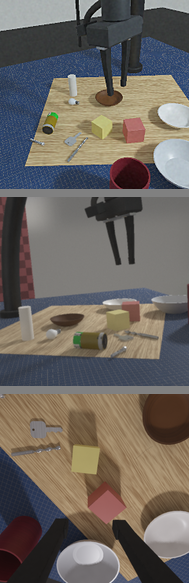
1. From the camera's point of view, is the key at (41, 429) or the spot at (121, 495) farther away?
the spot at (121, 495)
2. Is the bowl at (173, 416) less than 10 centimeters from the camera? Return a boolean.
false
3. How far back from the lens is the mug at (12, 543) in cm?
22.8 centimeters
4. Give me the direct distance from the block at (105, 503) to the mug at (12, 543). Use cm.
16.4 centimeters
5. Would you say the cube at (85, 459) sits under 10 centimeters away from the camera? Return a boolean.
false
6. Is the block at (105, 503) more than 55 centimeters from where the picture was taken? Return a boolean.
false
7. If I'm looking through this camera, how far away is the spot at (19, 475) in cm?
27.3 centimeters
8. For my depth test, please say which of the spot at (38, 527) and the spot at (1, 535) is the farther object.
the spot at (38, 527)
